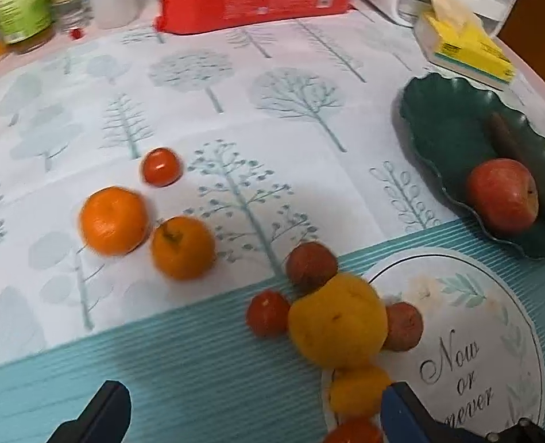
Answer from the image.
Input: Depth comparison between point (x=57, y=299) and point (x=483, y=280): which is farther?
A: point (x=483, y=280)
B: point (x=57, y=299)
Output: A: point (x=483, y=280)
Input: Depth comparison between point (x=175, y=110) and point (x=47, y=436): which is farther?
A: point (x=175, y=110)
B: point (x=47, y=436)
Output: A: point (x=175, y=110)
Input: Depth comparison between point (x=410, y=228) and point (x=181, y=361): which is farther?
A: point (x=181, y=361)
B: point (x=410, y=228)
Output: B: point (x=410, y=228)
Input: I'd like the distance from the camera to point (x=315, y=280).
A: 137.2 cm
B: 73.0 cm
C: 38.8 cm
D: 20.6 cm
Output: D: 20.6 cm
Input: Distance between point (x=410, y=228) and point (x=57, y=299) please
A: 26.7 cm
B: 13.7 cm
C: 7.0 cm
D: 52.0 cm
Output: A: 26.7 cm
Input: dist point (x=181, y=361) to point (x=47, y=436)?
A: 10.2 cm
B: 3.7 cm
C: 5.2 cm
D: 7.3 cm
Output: A: 10.2 cm
